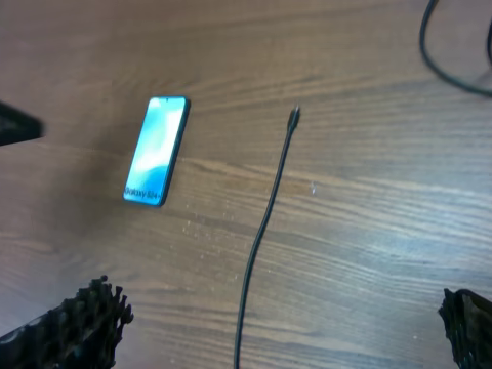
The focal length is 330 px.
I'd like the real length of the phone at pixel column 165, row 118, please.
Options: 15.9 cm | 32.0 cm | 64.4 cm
15.9 cm
